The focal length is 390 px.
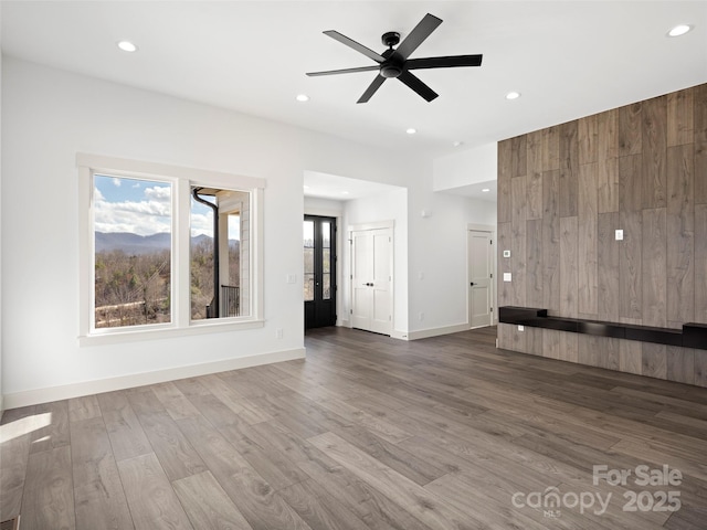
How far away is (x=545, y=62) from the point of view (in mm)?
3688

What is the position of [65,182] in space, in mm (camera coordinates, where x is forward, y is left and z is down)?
(3801, 2826, -808)

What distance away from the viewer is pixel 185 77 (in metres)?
3.95

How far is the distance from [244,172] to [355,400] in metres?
3.07

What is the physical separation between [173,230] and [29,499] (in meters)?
2.89

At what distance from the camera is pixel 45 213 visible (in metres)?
3.70

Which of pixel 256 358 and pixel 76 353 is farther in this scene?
pixel 256 358

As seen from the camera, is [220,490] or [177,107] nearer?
[220,490]

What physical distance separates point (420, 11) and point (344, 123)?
239cm

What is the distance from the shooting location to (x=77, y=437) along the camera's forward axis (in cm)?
294

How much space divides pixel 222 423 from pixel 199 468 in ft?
2.30

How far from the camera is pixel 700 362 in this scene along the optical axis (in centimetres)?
415

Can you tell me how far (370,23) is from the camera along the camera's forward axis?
10.1ft

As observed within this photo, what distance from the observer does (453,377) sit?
451 centimetres

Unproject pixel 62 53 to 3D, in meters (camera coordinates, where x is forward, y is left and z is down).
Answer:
(3.50, 2.63, -1.91)

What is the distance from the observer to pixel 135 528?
1.94 metres

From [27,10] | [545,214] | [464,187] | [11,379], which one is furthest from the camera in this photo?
[464,187]

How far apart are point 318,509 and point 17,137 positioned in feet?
13.6

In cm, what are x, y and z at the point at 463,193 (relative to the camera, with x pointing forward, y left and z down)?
(745, -212, -137)

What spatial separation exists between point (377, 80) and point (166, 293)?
3.24m

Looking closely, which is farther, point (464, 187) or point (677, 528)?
point (464, 187)

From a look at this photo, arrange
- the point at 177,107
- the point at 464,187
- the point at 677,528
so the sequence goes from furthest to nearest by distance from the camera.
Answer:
the point at 464,187
the point at 177,107
the point at 677,528

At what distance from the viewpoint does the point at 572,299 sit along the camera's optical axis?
5219 mm
